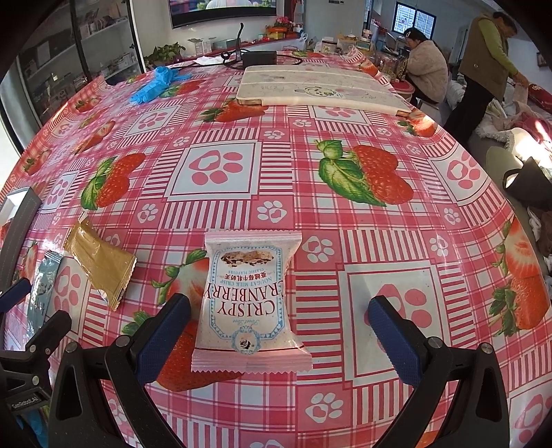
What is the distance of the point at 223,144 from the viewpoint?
181 millimetres

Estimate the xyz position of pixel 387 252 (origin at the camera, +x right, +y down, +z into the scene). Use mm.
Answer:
(71, 11, 126)

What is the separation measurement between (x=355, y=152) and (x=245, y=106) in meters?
0.149

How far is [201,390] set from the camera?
0.279 feet

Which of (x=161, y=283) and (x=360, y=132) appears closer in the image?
(x=161, y=283)

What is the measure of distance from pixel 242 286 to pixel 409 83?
1.691 meters

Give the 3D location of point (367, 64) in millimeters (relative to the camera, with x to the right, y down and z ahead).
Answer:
(201, -388, 335)

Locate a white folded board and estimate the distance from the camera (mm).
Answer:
(321, 89), 237 mm

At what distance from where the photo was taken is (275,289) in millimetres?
93

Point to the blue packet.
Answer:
(42, 286)

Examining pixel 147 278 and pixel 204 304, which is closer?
pixel 204 304

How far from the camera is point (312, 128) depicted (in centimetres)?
19.8

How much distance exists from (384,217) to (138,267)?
175 mm

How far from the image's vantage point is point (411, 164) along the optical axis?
0.173 meters

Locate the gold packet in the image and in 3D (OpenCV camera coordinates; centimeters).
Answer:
[99,262], at (-12.1, 1.8, 10.6)

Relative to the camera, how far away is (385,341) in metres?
0.081

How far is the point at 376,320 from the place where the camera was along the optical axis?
94 millimetres

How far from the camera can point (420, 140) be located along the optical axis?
0.662ft

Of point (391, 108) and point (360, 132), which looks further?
point (391, 108)

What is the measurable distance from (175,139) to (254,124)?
87 millimetres
